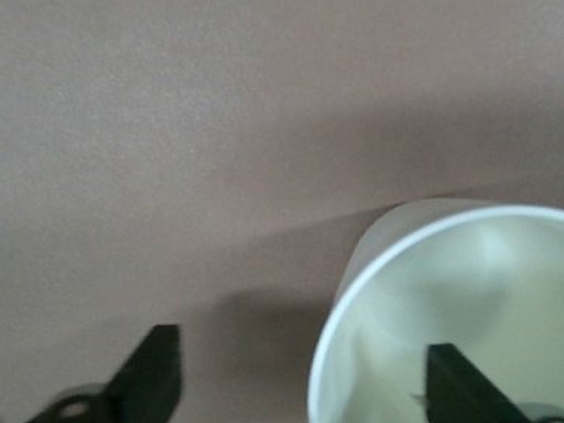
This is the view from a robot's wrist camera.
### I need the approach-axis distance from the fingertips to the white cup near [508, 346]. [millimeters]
Approximately 14 millimeters

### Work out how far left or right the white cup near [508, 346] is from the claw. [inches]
2.5 inches to the right

